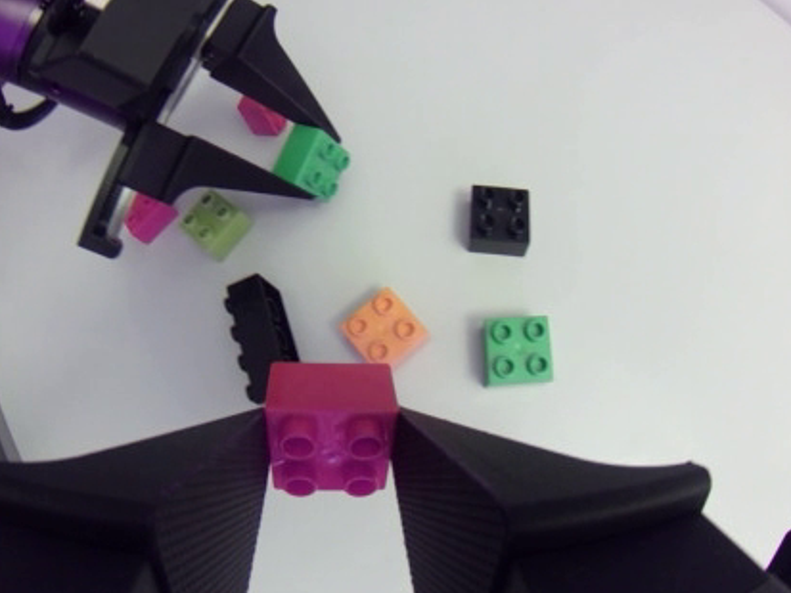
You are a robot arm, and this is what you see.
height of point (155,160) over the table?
Approx. 4.1 inches.
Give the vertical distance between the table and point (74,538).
Approx. 7.3 inches.
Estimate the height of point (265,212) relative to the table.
Approx. 0.0 inches.
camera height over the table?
Approx. 8.7 inches.
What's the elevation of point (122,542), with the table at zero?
Approx. 7.3 inches.
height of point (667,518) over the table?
Approx. 6.6 inches.
